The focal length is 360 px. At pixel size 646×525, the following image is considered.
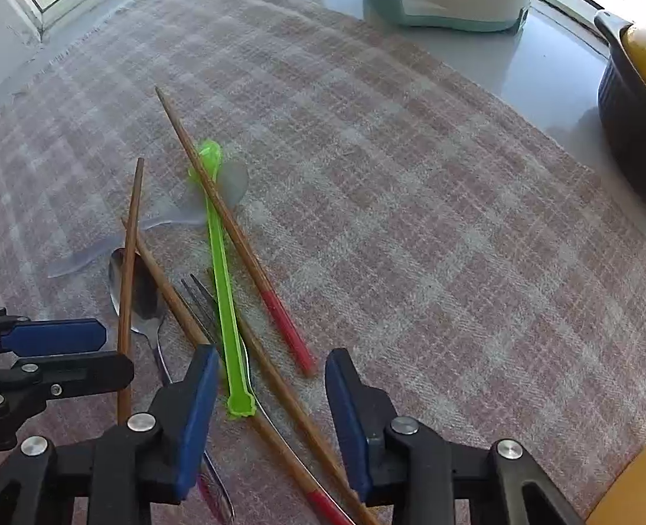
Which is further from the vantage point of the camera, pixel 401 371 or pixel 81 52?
pixel 81 52

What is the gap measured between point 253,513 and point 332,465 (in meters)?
0.047

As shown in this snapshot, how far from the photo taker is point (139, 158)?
226 mm

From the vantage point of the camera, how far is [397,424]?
0.263 feet

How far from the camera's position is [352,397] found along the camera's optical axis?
0.092 meters

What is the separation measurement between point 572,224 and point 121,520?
247 millimetres

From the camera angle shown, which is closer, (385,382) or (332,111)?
(385,382)

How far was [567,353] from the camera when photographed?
0.161 meters

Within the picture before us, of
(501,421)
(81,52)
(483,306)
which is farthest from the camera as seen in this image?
(81,52)

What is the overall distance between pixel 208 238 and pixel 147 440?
146 mm

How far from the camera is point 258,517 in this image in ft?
0.475

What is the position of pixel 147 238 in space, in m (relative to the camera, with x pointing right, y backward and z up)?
(-0.107, -0.204, 0.015)

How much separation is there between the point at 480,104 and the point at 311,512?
0.267m

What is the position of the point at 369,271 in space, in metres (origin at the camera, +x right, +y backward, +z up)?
(0.024, -0.186, -0.005)

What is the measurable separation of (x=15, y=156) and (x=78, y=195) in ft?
0.441

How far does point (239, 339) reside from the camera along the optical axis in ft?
0.563

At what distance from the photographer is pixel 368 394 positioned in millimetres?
94

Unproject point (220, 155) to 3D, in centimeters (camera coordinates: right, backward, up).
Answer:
(-6.3, -21.6, 6.8)

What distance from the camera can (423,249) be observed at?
18.8 cm

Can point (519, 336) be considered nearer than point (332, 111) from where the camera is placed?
Yes

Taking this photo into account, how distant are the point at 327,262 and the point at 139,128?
7.14 inches

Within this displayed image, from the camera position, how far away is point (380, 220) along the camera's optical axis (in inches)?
7.71

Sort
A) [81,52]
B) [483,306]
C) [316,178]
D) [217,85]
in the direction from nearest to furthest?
[483,306] → [316,178] → [217,85] → [81,52]
